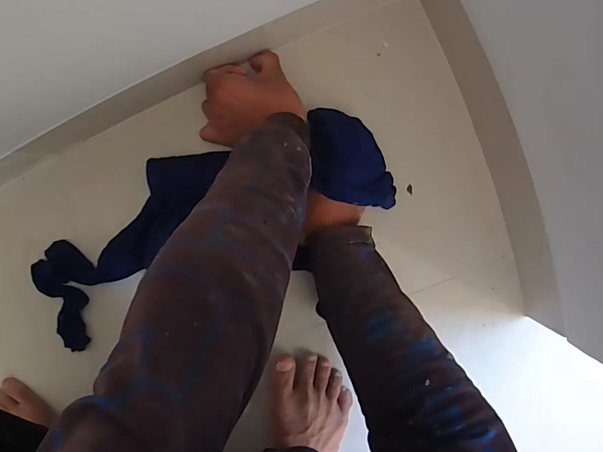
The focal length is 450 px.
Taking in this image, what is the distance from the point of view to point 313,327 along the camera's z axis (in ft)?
1.873

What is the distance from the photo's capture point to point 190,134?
1.593 feet

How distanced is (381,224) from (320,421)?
0.250 m

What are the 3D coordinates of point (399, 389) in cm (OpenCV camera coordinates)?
(8.9, 14.3, 36.4)

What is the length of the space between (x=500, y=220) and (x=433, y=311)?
0.468ft

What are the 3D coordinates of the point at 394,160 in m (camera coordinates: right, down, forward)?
(0.111, -0.075, 0.516)

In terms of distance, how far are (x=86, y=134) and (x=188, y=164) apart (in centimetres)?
13.5

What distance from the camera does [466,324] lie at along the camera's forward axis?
541 millimetres

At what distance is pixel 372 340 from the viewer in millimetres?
403

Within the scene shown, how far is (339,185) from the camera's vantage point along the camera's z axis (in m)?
0.456

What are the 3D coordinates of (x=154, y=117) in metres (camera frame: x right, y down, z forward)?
(-0.167, -0.124, 0.477)

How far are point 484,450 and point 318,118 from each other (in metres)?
0.365

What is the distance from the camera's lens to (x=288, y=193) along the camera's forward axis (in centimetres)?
34.1

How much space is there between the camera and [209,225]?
0.912 feet

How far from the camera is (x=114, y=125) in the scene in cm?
48.1

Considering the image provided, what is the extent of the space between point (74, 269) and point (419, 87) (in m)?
0.487

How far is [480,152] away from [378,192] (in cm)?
15.4

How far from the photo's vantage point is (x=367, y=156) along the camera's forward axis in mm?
482
